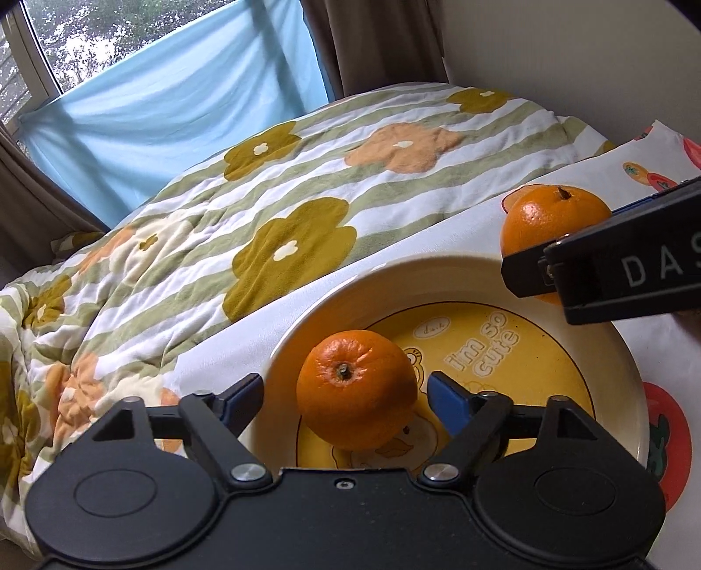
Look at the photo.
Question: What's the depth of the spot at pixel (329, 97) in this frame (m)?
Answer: 1.249 meters

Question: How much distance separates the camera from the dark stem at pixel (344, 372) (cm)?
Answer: 14.0 centimeters

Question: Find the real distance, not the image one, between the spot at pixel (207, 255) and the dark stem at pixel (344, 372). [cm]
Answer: 63.0 centimeters

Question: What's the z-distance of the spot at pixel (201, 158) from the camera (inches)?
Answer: 47.9 inches

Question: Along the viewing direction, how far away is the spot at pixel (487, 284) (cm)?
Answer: 18.1 centimeters

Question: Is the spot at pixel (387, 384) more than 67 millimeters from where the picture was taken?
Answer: Yes

